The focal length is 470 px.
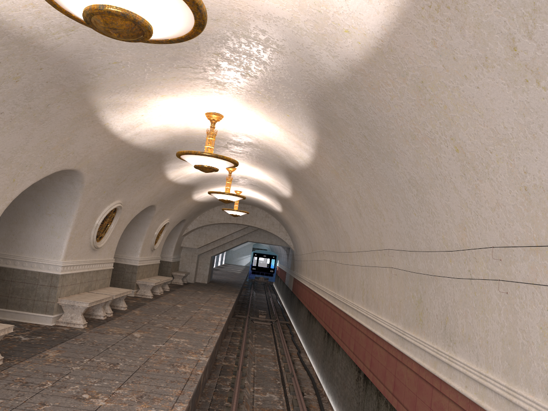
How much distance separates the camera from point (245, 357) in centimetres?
1315

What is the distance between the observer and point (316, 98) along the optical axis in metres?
5.23

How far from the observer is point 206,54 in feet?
17.4

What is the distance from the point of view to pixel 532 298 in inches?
120

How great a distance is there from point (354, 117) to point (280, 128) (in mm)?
2477

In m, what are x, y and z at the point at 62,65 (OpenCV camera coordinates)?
(-2.28, -1.51, 5.11)

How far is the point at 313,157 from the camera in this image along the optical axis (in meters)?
7.53

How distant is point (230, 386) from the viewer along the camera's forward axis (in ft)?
33.3

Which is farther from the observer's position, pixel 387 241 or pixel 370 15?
pixel 387 241

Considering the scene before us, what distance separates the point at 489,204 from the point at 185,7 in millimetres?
2401

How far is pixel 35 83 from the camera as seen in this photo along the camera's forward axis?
521cm

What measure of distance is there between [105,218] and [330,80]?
25.3ft

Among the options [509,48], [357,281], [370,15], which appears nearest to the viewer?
[509,48]

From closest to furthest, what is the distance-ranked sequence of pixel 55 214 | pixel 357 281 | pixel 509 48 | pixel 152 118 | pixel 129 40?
pixel 509 48 → pixel 129 40 → pixel 152 118 → pixel 357 281 → pixel 55 214

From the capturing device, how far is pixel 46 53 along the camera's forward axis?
479 centimetres

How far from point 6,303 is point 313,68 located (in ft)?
25.5

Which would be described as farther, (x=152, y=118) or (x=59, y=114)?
(x=152, y=118)

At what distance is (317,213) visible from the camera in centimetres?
1098

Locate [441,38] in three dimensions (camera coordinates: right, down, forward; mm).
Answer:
(1001, -998, 2833)

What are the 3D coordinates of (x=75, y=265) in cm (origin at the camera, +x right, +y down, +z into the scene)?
(-410, 124, 982)

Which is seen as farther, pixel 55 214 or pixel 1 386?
pixel 55 214

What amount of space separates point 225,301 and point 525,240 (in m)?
14.8

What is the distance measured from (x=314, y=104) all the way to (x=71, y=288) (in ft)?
23.0
